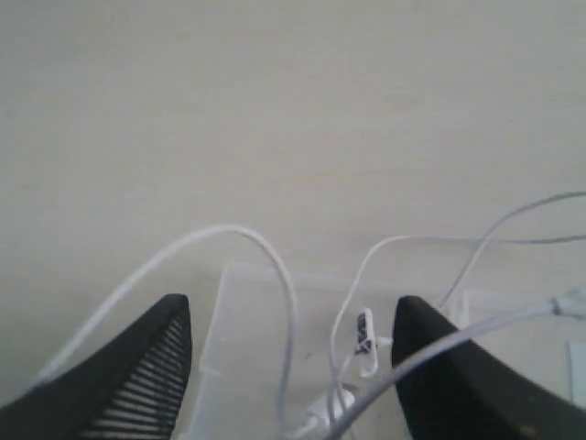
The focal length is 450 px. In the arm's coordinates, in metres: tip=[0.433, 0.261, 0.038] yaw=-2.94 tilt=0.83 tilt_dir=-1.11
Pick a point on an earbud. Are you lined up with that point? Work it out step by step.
Earbud: at (364, 341)
Spot straight below the gripper: (332, 354)
Gap right in the image ≈ 0.013 m
Gap up in the image ≈ 0.005 m
Image right, in the arm's axes = (cos(yaw), sin(yaw)) = (cos(-2.94), sin(-2.94)) = (-0.980, -0.200)
Image up, in the arm's axes = (-sin(yaw), cos(yaw)) = (0.200, -0.980)
Move = gap right · image right + gap up · image up = 0.013 · (-0.980, -0.200) + 0.005 · (0.200, -0.980) = (-0.012, -0.007) m
New position = tip + move = (0.433, 0.261) + (-0.012, -0.007) = (0.421, 0.254) m
Distance to move = √((-0.012)² + (-0.007)²) = 0.014 m
Lined up (within 0.02 m)? 0.014 < 0.02, so yes
